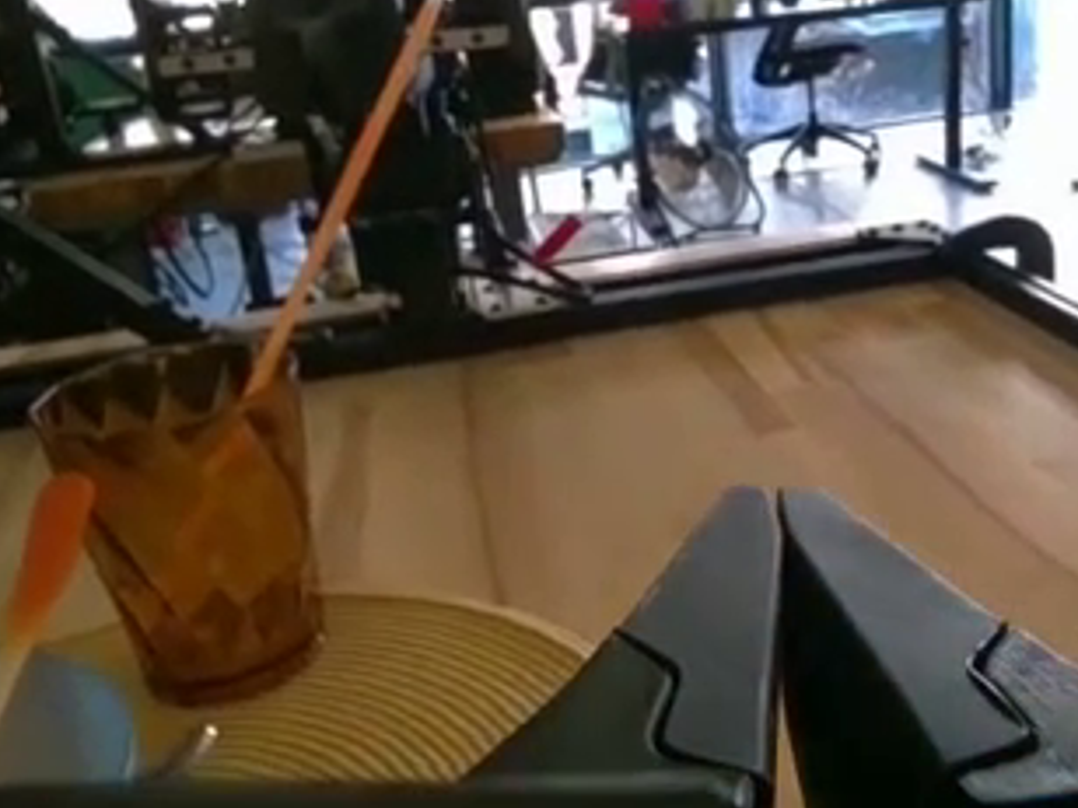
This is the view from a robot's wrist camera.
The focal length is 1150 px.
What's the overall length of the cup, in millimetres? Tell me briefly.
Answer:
Taking its longest dimension, the cup measures about 132 mm.
